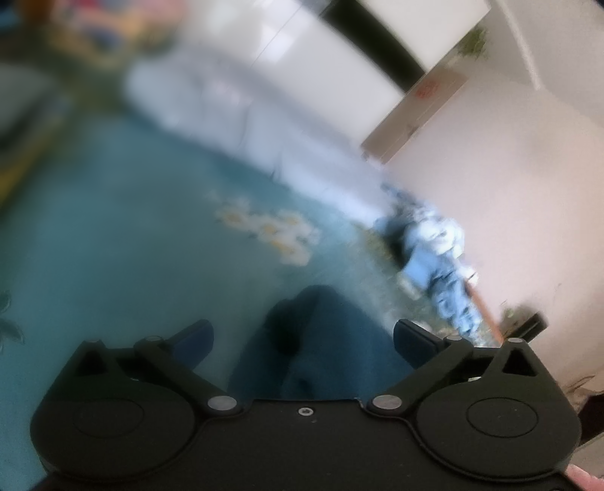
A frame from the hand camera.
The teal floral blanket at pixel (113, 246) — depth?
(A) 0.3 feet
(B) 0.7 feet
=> B
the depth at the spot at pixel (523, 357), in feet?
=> 0.2 feet
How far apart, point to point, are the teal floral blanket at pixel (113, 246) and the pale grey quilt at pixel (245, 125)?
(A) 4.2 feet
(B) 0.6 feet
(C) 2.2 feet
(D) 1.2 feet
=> D
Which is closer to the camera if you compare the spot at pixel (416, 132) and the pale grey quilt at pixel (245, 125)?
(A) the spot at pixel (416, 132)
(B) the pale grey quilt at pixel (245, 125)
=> B
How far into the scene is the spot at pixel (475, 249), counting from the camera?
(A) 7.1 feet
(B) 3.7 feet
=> A
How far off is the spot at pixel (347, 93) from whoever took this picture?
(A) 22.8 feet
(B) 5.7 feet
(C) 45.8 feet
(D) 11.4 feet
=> B
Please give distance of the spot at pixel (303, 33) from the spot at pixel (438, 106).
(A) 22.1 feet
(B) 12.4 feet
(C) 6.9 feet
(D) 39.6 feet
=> C
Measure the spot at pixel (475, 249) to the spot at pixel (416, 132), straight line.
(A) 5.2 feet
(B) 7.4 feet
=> A
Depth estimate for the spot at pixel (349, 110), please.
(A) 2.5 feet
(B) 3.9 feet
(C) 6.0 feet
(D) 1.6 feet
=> C
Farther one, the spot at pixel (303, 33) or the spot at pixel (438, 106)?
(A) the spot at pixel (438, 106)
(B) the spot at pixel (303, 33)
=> A
